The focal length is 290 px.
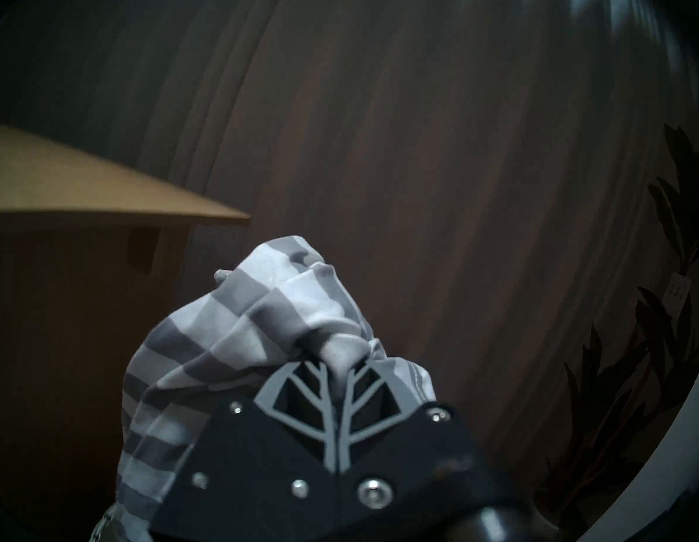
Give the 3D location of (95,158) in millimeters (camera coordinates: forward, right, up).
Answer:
(520, -553, 246)

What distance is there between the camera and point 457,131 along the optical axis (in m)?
0.971

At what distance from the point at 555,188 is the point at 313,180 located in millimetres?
864

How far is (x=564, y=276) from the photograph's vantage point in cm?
94.8

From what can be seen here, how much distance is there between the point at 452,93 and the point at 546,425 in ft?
4.325

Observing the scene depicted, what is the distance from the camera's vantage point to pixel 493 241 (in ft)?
3.216

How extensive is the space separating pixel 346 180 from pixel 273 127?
0.344 meters

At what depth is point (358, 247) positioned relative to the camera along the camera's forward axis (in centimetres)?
107.2

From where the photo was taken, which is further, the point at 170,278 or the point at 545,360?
the point at 545,360

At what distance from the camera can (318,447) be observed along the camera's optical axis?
0.069 meters

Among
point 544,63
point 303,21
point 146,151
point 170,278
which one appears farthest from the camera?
point 146,151

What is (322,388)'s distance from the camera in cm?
9.2

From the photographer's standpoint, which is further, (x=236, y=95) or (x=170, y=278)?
(x=236, y=95)

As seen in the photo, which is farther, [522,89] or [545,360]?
[545,360]

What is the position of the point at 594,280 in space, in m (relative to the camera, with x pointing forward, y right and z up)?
(0.943, 0.891, -0.034)

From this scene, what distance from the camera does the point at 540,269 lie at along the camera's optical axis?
3.179 ft

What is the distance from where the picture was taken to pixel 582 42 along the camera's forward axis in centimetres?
84.1

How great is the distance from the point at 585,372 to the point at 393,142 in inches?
39.96

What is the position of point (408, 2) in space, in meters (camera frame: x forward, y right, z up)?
(0.925, 0.233, 1.015)

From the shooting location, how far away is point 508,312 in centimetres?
99.8

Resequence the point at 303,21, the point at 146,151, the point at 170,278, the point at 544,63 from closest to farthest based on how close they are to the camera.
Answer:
the point at 170,278, the point at 544,63, the point at 303,21, the point at 146,151

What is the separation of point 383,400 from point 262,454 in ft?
0.144

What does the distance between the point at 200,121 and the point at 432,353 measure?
4.125 ft
